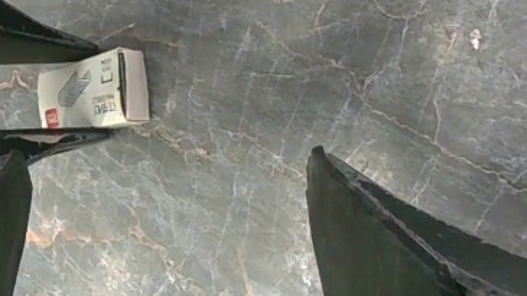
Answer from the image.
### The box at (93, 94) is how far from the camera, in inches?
10.5 inches

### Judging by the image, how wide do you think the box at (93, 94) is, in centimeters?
2.9 centimeters

